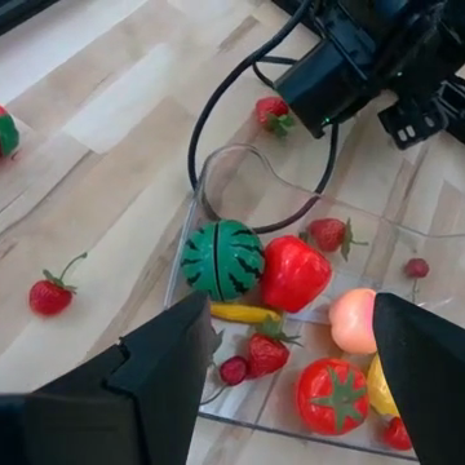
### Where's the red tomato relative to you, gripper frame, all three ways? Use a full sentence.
Seen from the gripper's frame, the fingertips reach the red tomato by moving 44 millimetres right, 146 millimetres down and 137 millimetres forward.

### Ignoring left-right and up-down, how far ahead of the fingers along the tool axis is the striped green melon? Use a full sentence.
Along the gripper's pointing direction, the striped green melon lies ahead of the fingertips by 170 millimetres.

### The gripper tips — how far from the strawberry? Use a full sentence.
The Euclidean distance from the gripper fingertips to the strawberry is 281 millimetres.

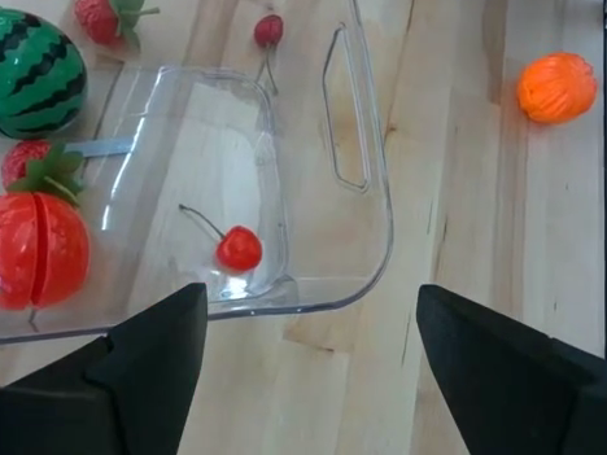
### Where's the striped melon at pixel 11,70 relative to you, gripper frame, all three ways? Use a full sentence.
Seen from the gripper's frame, the fingertips reach the striped melon at pixel 11,70 by moving 127 millimetres left, 58 millimetres up and 98 millimetres forward.

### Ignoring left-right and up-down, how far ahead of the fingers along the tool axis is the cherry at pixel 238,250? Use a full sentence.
Along the gripper's pointing direction, the cherry at pixel 238,250 lies ahead of the fingertips by 117 millimetres.

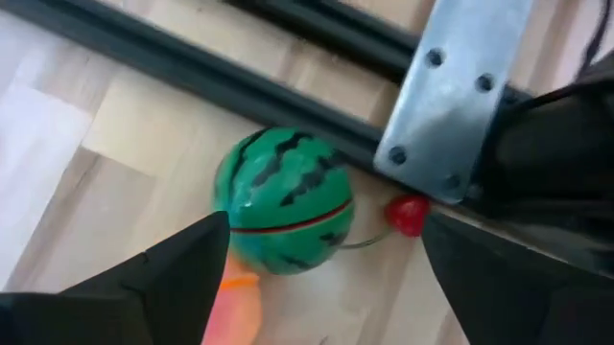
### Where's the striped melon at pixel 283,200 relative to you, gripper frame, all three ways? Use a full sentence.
Seen from the gripper's frame, the fingertips reach the striped melon at pixel 283,200 by moving 18 millimetres left, 6 millimetres up and 5 millimetres forward.

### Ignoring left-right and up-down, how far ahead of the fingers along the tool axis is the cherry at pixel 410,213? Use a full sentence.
Along the gripper's pointing direction, the cherry at pixel 410,213 lies ahead of the fingertips by 46 millimetres.

